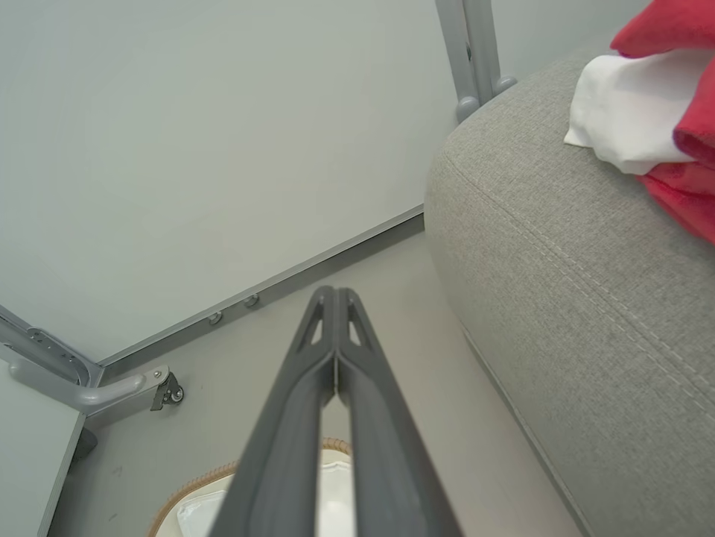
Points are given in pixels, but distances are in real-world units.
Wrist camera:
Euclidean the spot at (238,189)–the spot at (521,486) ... 58.8 cm
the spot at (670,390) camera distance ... 17.5 cm
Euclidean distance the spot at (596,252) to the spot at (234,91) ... 51.7 cm
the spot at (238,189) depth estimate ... 62.4 cm
